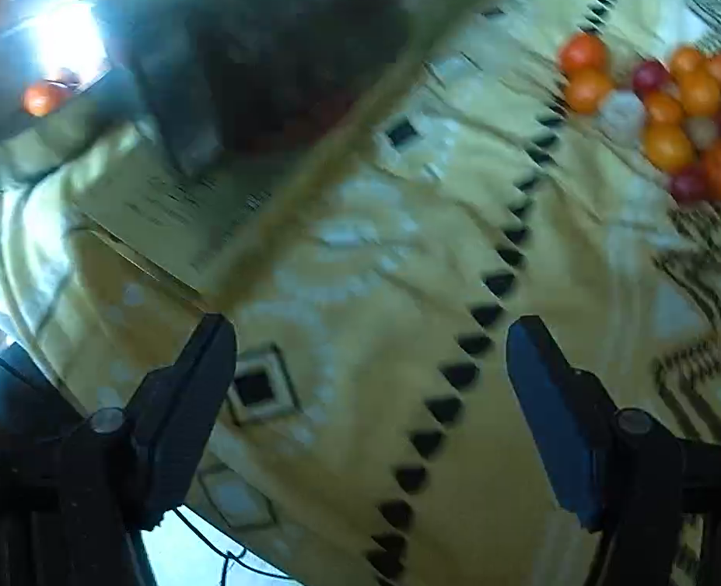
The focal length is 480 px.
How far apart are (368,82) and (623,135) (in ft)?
0.594

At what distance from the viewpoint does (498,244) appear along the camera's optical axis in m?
0.252

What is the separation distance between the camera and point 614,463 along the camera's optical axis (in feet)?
0.231

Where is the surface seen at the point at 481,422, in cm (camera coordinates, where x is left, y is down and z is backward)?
(-5.4, 5.9, -20.6)

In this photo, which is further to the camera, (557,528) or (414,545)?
(414,545)

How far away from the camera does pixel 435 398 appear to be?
0.220 metres

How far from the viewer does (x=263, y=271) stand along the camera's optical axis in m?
0.252

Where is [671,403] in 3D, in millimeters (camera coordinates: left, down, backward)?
(-138, 56, -178)

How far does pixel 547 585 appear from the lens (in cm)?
15.8

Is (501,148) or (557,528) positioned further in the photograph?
(501,148)

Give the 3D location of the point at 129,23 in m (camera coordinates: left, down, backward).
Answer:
(0.109, -0.119, -0.176)

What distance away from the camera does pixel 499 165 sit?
0.898 ft

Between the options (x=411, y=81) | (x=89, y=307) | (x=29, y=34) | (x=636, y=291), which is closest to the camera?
(x=636, y=291)

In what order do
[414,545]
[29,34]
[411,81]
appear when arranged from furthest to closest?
1. [29,34]
2. [411,81]
3. [414,545]

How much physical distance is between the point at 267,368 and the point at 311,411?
0.030 m

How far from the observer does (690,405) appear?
18.0 centimetres

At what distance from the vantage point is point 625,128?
0.276 meters

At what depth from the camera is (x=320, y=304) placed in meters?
0.240

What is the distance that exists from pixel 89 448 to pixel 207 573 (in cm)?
76.0

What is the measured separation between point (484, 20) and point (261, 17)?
0.241 metres

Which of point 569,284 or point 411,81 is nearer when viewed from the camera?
point 569,284

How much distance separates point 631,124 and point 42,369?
0.419 metres

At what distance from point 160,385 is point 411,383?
0.155 meters
